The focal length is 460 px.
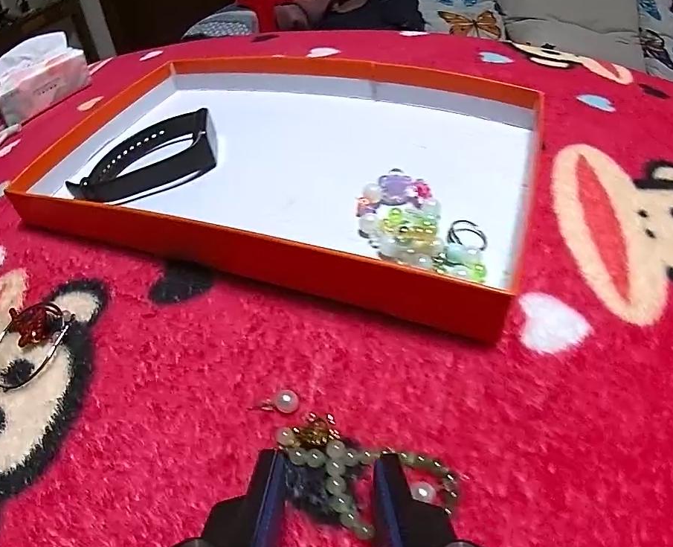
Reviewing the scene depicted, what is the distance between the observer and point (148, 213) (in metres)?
0.189

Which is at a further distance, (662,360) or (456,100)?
(456,100)

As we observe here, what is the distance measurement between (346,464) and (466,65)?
0.349 meters

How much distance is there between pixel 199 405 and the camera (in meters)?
0.152

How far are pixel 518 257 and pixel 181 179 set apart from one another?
0.635 feet

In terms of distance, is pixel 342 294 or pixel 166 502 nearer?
pixel 166 502

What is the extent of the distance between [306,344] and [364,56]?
31.8 cm

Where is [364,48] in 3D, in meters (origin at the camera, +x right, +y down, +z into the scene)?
(0.027, -0.220, 0.407)

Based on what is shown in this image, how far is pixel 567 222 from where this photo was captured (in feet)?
0.694

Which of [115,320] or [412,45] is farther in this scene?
[412,45]

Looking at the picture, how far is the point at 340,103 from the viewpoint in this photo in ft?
1.017

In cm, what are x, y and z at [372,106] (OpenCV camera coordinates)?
(2.5, -11.6, 30.2)

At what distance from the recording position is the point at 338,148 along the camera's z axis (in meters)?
0.265

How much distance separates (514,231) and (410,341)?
0.271ft

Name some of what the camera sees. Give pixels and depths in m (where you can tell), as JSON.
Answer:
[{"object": "pale green bead bracelet", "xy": [339, 480]}, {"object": "loose pearl earring", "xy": [287, 402], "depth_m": 0.150}]

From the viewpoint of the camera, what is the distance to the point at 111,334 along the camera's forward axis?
0.584 ft

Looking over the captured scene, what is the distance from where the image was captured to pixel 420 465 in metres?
0.132

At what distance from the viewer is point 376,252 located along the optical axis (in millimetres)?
200
